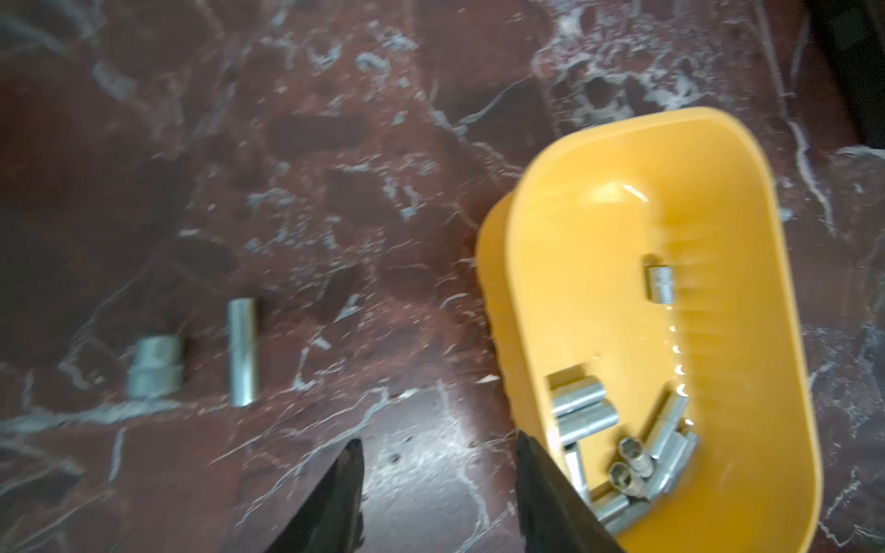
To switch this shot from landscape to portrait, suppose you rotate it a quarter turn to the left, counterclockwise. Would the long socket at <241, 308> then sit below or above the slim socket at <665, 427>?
Below
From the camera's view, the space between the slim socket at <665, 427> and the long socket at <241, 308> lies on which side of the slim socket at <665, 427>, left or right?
Left
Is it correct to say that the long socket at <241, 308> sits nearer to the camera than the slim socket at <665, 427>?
Yes
